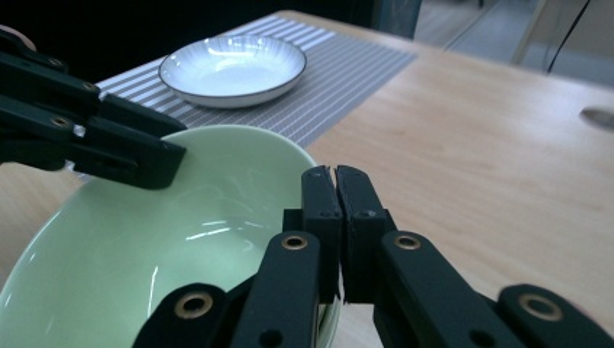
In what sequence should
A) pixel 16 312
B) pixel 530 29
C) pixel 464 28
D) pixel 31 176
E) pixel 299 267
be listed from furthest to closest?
pixel 464 28, pixel 530 29, pixel 31 176, pixel 16 312, pixel 299 267

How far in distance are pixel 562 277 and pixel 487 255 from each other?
0.048 metres

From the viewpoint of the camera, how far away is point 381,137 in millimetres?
333

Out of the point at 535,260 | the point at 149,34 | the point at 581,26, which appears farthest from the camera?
the point at 581,26

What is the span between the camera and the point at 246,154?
0.150 metres

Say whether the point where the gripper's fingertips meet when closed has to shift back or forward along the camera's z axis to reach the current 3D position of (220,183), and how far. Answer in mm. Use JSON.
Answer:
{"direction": "forward", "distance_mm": 50}

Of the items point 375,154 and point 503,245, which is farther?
point 375,154

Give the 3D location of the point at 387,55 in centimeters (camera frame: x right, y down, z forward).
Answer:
(12.4, -18.0, 48.1)

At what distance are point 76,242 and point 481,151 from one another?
0.333 meters

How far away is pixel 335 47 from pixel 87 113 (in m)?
0.420

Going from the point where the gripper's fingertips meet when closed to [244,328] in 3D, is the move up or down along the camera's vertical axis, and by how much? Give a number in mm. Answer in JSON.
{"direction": "down", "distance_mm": 17}

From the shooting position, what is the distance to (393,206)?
0.264 metres

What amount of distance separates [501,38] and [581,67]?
2.631ft

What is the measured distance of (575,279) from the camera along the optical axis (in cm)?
21.6

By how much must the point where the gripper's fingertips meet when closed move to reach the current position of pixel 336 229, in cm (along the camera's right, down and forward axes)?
(-0.2, 0.7, -3.9)

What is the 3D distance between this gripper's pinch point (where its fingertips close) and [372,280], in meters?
0.042

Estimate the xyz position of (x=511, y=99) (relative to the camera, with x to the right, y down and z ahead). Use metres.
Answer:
(0.255, -0.092, 0.388)

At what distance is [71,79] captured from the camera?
0.495 feet

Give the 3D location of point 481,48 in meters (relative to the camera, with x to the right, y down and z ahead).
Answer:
(1.190, -0.849, 2.124)

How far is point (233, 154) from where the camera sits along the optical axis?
5.95 inches

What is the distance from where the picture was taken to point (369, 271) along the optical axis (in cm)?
7.6

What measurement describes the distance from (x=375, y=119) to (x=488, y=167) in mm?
124

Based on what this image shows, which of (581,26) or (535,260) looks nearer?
(535,260)

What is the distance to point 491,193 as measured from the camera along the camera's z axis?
274 mm

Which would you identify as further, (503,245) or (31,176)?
(31,176)

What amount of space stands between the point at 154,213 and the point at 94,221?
0.027 meters

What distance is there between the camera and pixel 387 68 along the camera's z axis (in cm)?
44.8
